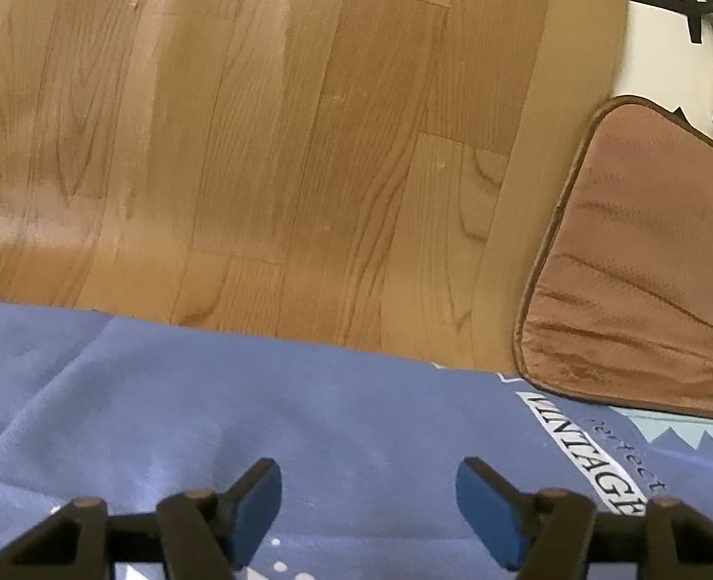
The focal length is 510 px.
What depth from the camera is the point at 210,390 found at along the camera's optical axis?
288 millimetres

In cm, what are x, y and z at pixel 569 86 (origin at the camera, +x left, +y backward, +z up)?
(-19.9, -42.6, 19.9)

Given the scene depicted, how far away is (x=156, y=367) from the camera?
0.301 metres

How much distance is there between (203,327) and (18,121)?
0.280 meters

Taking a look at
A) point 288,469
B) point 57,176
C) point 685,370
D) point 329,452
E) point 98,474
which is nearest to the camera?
point 98,474

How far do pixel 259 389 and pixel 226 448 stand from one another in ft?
0.236

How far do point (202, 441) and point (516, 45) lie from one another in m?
0.412

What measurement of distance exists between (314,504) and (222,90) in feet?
1.139

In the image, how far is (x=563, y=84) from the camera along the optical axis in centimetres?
42.5

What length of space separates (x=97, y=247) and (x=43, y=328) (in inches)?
4.64

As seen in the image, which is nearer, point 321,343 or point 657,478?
point 657,478

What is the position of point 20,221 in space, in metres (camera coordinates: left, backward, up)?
(0.322, -0.406, 0.075)

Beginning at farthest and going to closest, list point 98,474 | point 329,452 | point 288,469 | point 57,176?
point 57,176, point 329,452, point 288,469, point 98,474

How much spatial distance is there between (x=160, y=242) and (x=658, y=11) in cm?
55.9

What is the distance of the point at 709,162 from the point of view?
17.28 inches

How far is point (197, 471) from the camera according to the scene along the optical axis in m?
0.209

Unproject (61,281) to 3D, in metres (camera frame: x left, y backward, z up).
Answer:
(0.261, -0.395, 0.014)

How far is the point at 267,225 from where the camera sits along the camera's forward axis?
17.48 inches

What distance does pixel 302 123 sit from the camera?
42.0cm

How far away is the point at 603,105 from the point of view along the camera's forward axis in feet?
1.409

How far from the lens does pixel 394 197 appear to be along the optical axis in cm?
45.0

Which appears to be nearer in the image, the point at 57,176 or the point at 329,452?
the point at 329,452

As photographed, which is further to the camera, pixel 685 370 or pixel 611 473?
pixel 685 370
